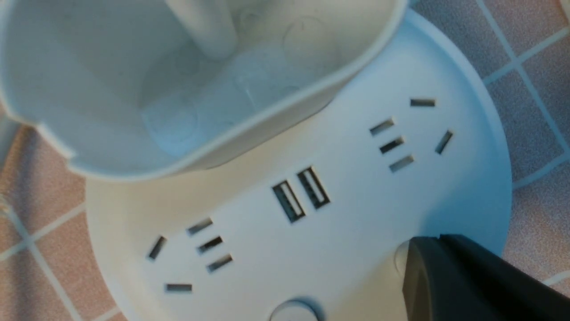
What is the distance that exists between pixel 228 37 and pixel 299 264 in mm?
67

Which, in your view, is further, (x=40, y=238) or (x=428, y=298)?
(x=40, y=238)

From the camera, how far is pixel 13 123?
14.1 cm

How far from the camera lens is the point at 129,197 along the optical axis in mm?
115

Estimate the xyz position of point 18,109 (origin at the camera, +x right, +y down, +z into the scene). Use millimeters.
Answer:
(-40, -8, 61)

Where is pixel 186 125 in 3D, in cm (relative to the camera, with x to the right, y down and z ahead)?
(-2.9, -1.2, 11.8)

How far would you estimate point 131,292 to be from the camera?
0.12m

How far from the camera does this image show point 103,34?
89 mm

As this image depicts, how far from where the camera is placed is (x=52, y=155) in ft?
0.47

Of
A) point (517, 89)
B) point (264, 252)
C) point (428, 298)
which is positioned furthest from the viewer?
point (517, 89)

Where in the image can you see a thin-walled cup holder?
(134, 89)

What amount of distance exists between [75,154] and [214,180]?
50 mm

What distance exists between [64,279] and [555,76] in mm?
190

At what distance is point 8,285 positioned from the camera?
0.473ft

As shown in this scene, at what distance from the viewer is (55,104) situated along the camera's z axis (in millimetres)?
71

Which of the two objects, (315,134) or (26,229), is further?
(26,229)

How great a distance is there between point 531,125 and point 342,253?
0.09 metres

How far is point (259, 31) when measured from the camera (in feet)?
0.40
